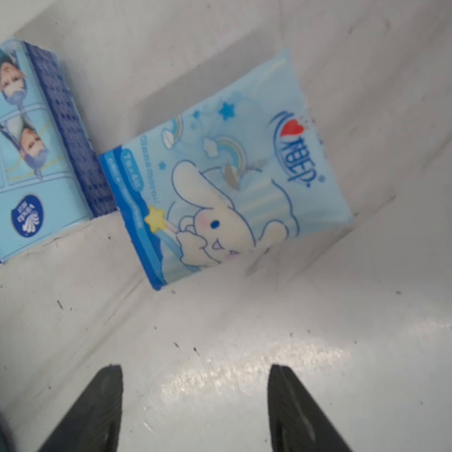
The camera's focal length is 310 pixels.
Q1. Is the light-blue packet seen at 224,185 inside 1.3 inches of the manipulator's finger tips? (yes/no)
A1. No

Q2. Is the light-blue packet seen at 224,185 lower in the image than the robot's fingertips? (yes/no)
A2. No

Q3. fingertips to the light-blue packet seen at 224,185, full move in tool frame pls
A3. Right: 0.4 inches, up: 1.9 inches, forward: 1.2 inches

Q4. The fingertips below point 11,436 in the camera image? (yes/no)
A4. No

